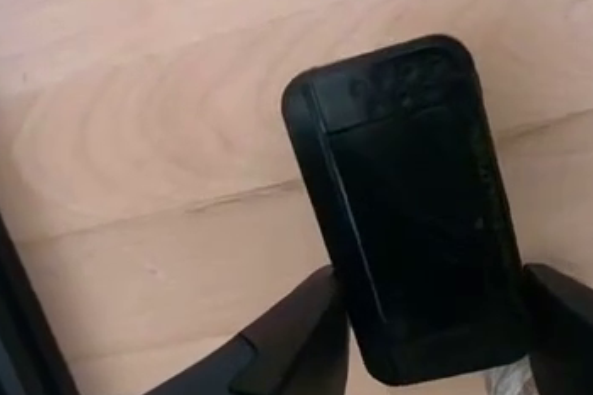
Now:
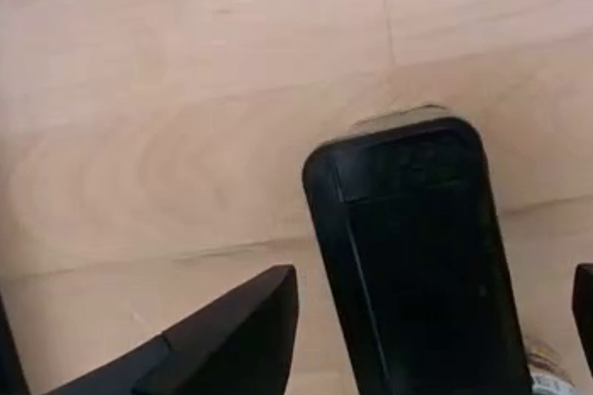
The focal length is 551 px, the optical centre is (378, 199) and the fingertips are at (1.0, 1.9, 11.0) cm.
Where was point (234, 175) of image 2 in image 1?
[237, 117]
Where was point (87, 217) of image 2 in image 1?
[94, 175]
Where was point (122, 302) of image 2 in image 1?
[142, 259]
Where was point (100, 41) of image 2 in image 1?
out of view
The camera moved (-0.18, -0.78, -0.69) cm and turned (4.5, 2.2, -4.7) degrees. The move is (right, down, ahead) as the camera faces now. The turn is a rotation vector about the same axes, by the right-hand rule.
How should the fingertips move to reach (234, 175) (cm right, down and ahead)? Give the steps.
Same point in image 1: (237, 117)
Lens distortion: small
With the camera's turn undone = (237, 117) rotated by (-4.5, -2.2, 4.7) degrees = (221, 148)
Parallax in y = 148 - 175 = -27 px
Pixels from centre = 148 - 199 = -51 px
Depth = (focal length × move down - pixels from centre × move ahead) / parallax = (551 × (-0.78) - (-51) × (-0.69)) / (-27) = (-429.78 - 35.19) / (-27) = -464.97 / (-27) = 17.2 cm
Right of the camera = (x - centre x) × depth / focal length = (234 - 378) × 17.2 / 551 = -4.5 cm
Down from the camera = (y - centre y) × depth / focal length = (175 - 199) × 17.2 / 551 = -0.7 cm
From the fingertips = (right, down, depth) - fingertips = (-4.5, -0.7, 17.2) - (1.0, 1.9, 11.0) = (-5.5, -2.6, 6.2) cm
Between the fingers? no
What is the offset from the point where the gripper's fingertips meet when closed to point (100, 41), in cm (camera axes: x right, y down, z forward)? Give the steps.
Same point in image 1: out of view, so can't triangulate
Depth by eye ≈ 16.6 cm
Right of the camera = (x - centre x) × depth / focal length = (100 - 378) × 16.6 / 551 = -8.4 cm
Down from the camera = (y - centre y) × depth / focal length = (41 - 199) × 16.6 / 551 = -4.8 cm
From the fingertips = (right, down, depth) - fingertips = (-8.4, -4.8, 16.6) - (1.0, 1.9, 11.0) = (-9.4, -6.7, 5.6) cm
Between the fingers? no
